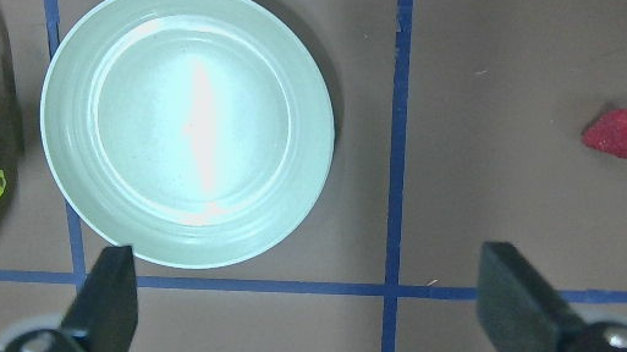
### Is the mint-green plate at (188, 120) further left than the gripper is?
Yes

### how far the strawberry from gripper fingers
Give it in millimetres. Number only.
285

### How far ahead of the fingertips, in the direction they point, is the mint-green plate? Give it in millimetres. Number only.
242

